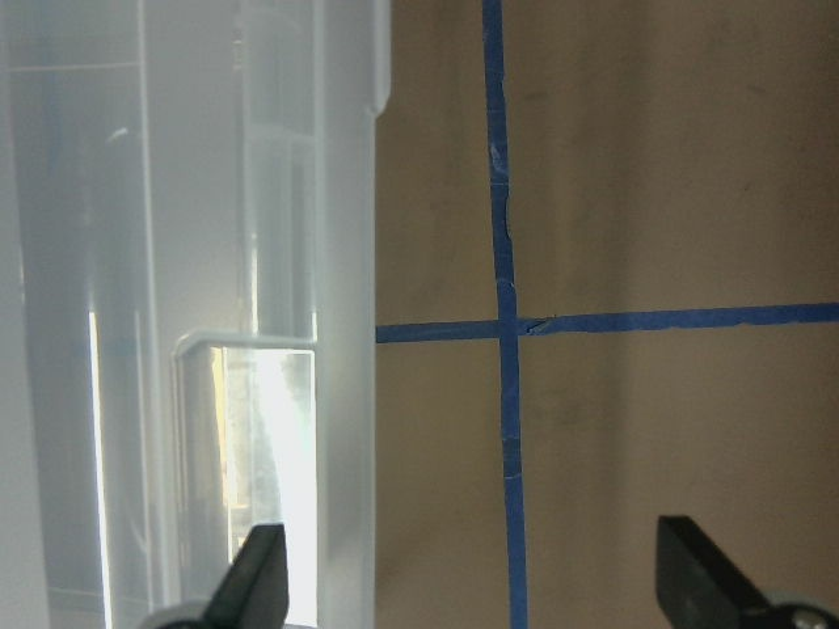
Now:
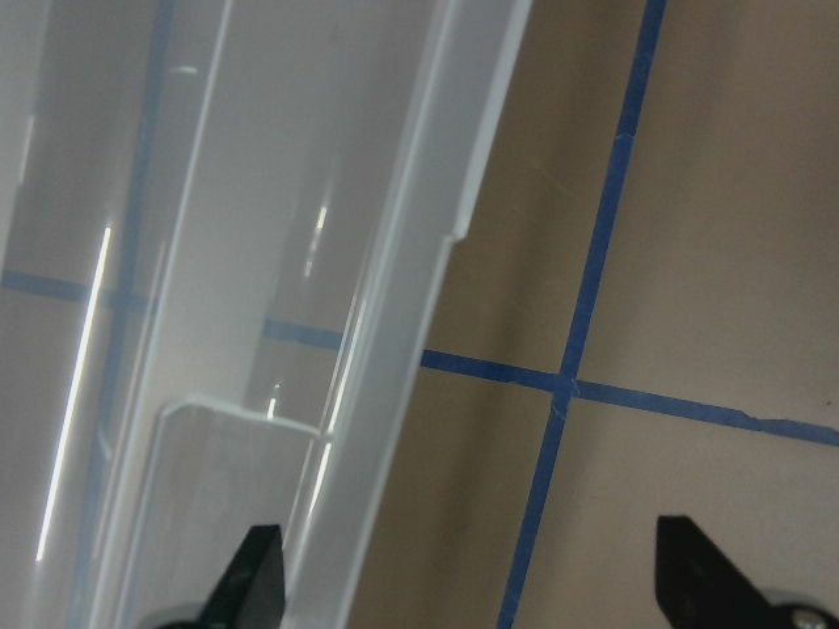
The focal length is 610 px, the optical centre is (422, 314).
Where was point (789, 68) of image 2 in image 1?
out of view
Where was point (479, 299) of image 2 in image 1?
out of view
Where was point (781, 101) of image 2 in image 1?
out of view
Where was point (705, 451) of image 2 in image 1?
out of view
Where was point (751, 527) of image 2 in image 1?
out of view
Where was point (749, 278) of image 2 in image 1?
out of view
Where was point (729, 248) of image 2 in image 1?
out of view
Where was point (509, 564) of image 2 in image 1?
out of view
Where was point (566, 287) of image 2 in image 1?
out of view
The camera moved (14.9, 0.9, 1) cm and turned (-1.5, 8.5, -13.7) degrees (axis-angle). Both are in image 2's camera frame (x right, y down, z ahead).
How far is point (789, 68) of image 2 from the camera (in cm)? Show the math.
In image 1: out of view, so can't triangulate
Depth ≈ 31.4 cm
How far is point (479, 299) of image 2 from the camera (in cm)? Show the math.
In image 1: out of view, so can't triangulate
Depth ≈ 32.9 cm
